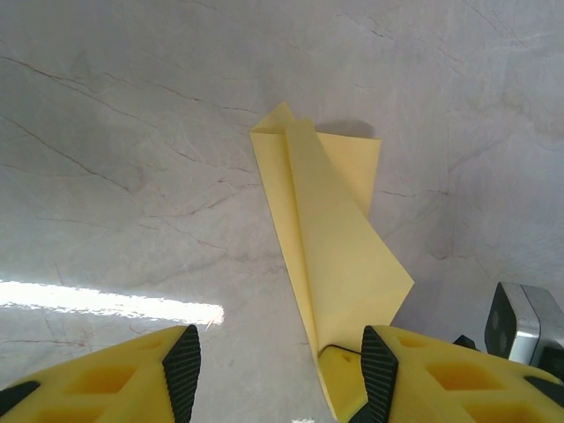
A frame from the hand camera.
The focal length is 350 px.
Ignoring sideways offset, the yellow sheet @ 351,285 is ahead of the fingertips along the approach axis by 7 cm.
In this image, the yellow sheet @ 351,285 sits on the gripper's right.
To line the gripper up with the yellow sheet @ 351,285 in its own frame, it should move 4 cm to the right and 4 cm down.
